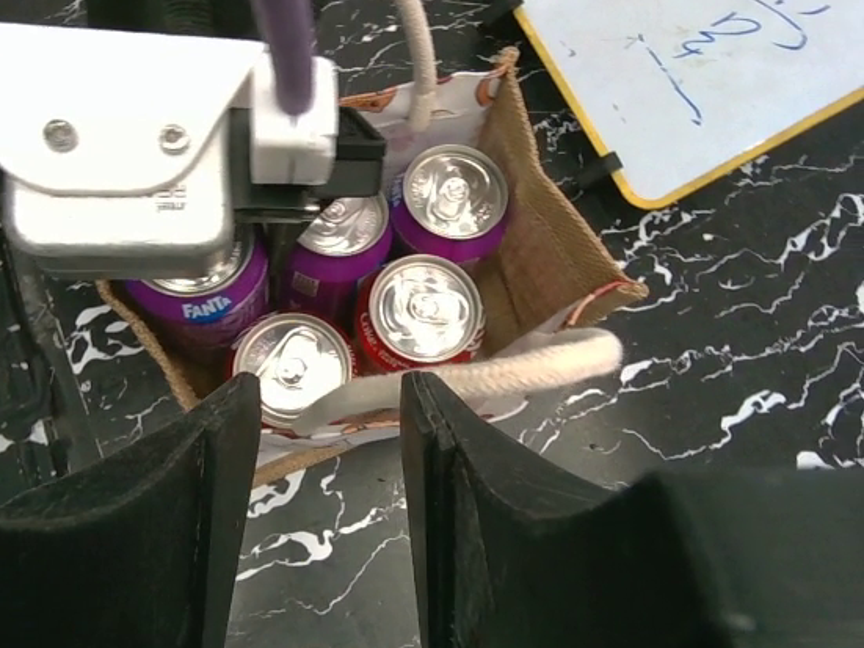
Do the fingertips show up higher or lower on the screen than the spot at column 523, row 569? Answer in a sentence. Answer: The fingertips are higher in the photo.
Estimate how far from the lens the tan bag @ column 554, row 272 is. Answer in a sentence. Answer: The distance between the lens and the tan bag is 12.0 inches.
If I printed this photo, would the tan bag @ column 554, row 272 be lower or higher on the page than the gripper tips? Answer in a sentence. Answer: In the photo, the tan bag @ column 554, row 272 appears higher than the gripper tips.
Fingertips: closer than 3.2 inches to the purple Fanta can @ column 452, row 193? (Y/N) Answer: N.
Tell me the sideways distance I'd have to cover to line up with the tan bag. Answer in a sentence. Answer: To be in line with the tan bag, the fingertips should slide 4.1 inches to the right.
